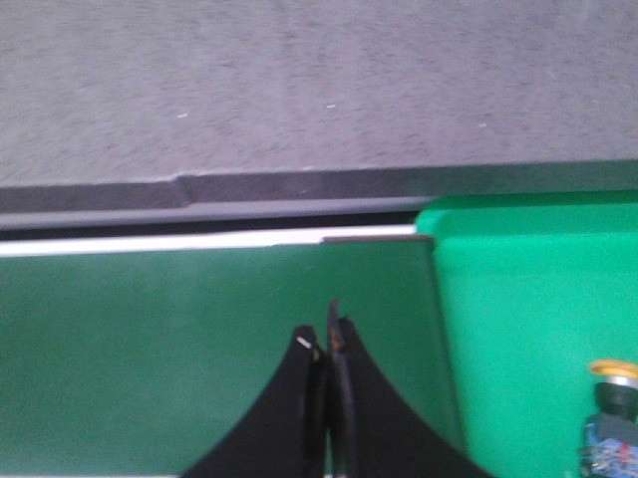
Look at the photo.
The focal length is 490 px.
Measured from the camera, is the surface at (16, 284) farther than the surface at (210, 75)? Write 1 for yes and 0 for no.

0

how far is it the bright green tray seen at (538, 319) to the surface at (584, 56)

8.4 inches

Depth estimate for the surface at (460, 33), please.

16.5 inches

